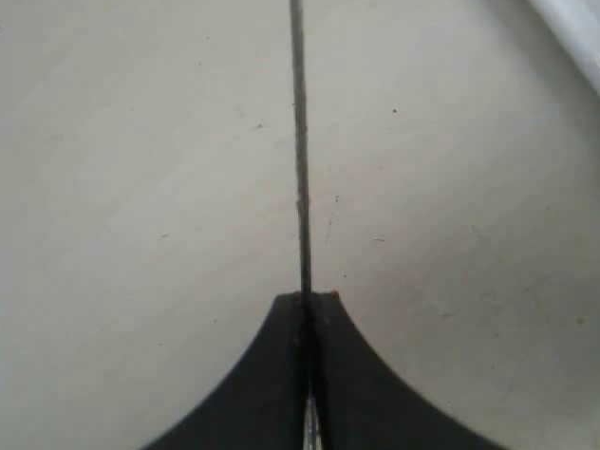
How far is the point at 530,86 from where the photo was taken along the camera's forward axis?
0.700 ft

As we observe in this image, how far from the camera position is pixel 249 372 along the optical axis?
8.2cm

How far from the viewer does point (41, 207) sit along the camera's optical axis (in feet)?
0.981

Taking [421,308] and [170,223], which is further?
[170,223]

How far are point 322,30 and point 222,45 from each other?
6.0 cm

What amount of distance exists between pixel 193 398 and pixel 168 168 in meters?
0.128

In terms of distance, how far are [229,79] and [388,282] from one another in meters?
0.143

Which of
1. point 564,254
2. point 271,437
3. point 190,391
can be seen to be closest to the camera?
point 271,437

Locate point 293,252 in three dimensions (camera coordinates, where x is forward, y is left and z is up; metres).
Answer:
(0.245, 0.003, -0.014)

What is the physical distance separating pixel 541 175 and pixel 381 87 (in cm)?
8.5

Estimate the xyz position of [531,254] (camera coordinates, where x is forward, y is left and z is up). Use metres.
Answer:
(0.210, -0.102, -0.013)

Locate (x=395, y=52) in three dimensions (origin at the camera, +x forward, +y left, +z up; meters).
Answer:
(0.234, -0.048, 0.087)

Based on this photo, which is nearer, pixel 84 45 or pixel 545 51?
pixel 545 51

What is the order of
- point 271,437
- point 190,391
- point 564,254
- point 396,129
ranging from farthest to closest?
point 190,391
point 396,129
point 564,254
point 271,437

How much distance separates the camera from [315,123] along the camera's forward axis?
245 millimetres

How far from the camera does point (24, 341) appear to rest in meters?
0.296

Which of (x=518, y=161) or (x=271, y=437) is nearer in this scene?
(x=271, y=437)

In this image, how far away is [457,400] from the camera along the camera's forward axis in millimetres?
216

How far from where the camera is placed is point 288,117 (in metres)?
0.250

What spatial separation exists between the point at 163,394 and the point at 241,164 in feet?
0.438

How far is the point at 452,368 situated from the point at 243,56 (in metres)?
0.195

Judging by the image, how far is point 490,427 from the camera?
212 millimetres

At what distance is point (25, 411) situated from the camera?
29.2cm
